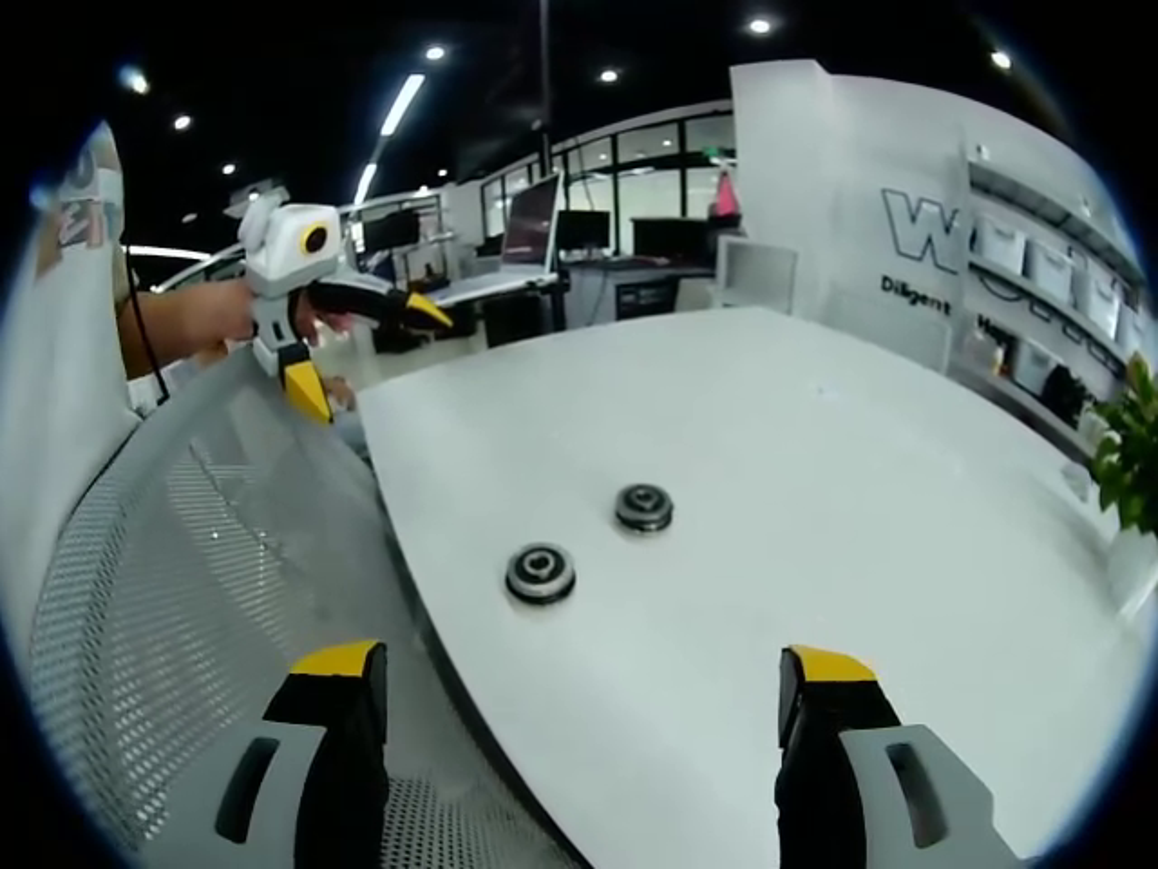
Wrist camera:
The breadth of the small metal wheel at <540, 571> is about 4.1 cm.
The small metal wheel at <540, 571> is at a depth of 22.5 cm.
